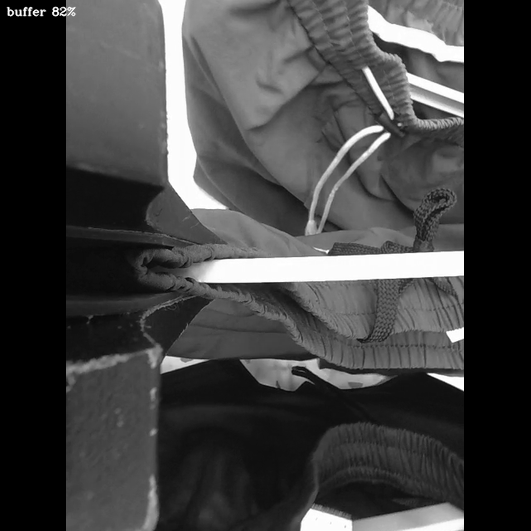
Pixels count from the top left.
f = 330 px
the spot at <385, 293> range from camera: 14.9cm
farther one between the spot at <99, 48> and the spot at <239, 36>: The spot at <239, 36>
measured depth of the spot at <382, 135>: 23.7cm
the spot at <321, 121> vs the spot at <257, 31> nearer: The spot at <257, 31>
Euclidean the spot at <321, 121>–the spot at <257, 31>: 10.3cm
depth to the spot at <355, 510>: 22.0cm
